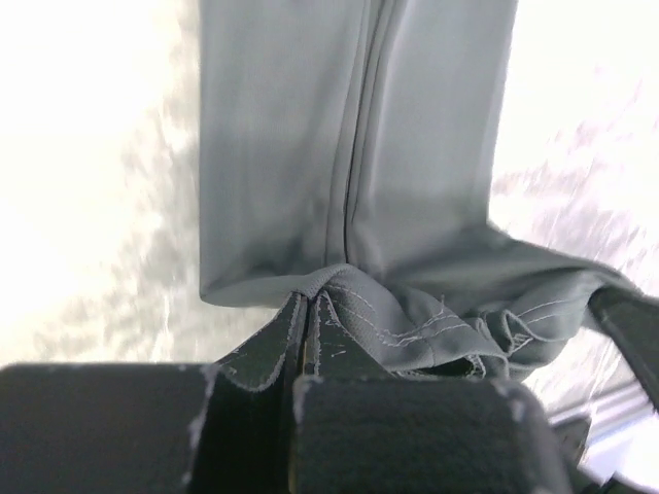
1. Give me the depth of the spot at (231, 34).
roughly 203 millimeters
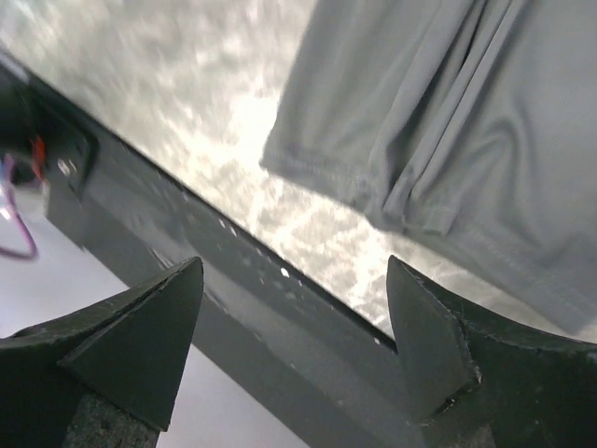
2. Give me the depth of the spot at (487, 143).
roughly 193 millimeters
